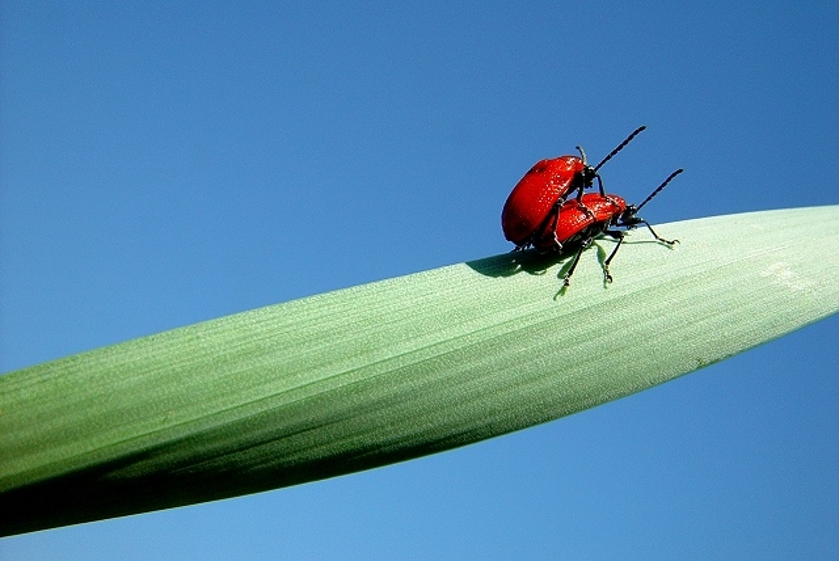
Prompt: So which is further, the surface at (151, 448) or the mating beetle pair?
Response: The mating beetle pair

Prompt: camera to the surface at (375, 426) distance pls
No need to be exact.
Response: 5 cm

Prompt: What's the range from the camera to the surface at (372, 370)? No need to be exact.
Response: 5 cm

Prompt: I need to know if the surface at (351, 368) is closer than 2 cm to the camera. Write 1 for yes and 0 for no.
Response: 0

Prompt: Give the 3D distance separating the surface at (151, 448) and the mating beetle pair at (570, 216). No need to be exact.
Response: 4 cm

